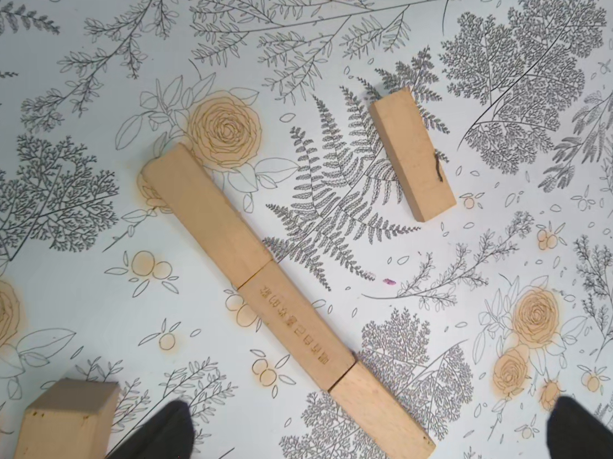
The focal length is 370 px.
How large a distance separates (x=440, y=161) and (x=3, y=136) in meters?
0.239

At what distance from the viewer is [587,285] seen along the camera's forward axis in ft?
0.819

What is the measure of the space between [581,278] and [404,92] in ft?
0.607

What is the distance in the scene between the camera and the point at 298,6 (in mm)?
218

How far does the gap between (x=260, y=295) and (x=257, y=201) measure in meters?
0.050

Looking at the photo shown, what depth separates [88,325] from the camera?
21.8 centimetres

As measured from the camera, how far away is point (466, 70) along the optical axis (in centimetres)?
23.1

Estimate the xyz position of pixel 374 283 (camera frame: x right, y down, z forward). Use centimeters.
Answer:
(4.4, 3.2, 23.3)

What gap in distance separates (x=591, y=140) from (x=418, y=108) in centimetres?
13.9

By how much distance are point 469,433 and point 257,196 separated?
7.99 inches

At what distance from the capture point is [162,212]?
0.714ft

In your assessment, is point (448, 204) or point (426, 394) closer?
point (448, 204)

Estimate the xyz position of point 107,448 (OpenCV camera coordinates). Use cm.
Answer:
(-10.3, 10.8, 22.2)

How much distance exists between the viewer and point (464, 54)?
23.1 cm

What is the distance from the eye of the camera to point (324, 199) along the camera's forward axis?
227mm

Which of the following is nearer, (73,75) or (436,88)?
(73,75)

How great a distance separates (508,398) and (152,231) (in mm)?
250

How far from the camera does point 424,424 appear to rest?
0.241 m

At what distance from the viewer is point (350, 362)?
0.219 m

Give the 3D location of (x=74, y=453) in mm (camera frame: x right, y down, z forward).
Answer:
(-102, 94, 192)
